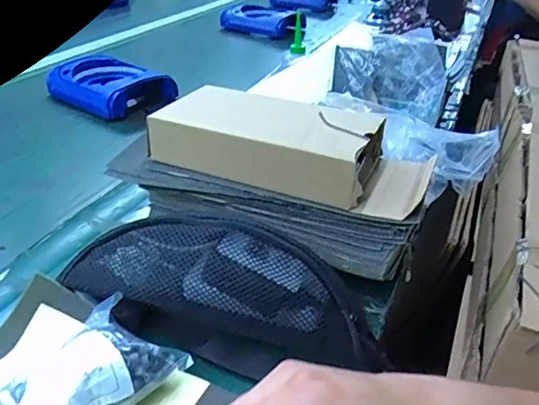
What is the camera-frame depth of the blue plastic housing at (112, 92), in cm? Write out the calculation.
Opposite edges: (53, 68), (166, 104)
True span across the line of sight ≈ 22.8 cm
Span in pixels = sqrt((166 - 53)^2 + (104 - 68)^2) = 119 px
Focal length ≈ 500 px
Depth = focal length * true span / span in pixels = 500 * 22.8 / 119 = 95.8 cm
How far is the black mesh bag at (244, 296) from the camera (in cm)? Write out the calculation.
Opposite edges: (88, 245), (392, 369)
True span across the line of sight ≈ 29.6 cm
Span in pixels = sqrt((392 - 88)^2 + (369 - 245)^2) = 328 px
Depth = focal length * true span / span in pixels = 500 * 29.6 / 328 = 45.1 cm
